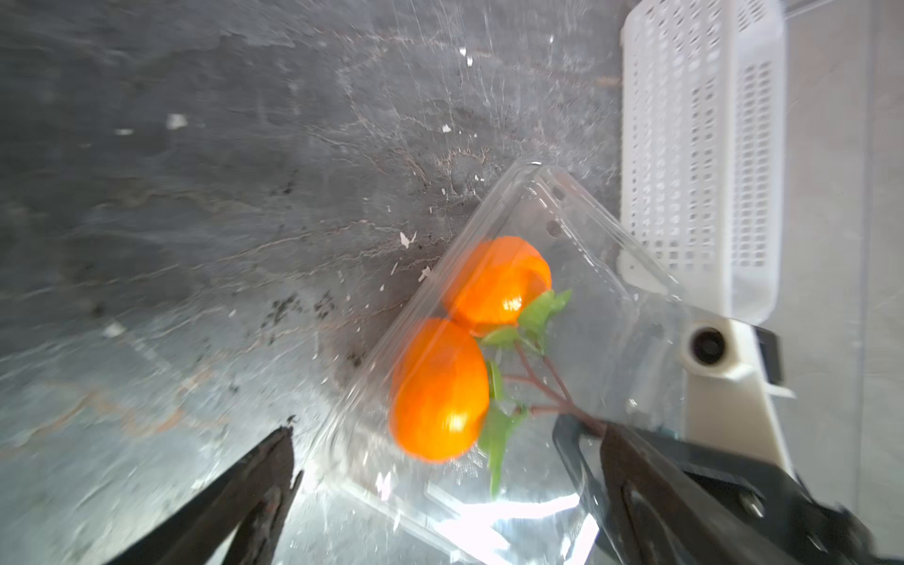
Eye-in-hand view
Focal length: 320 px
Operator: For the orange at x=438, y=418 to end up at the white basket at x=704, y=50, does it shift right or left?
Robot: Right
Operator: Answer farther or closer: relative to the camera, which way must the container at x=434, y=495 move to reach the orange at x=438, y=418?
Robot: Closer
Operator: Which side of the white basket at x=704, y=50 is the container at x=434, y=495 on in the image, left or right?
Robot: Left
Operator: With respect to the picture, does the container at x=434, y=495 head down or up to reach the white basket at x=704, y=50?
Robot: Up
Operator: If the white basket at x=704, y=50 were pushed to the orange at x=438, y=418, would it move closer to the viewer or farther from the viewer?
Robot: Closer
Operator: The orange at x=438, y=418 remains still. In the picture, must the white basket at x=704, y=50 travel down or up to get to it?
Robot: Down
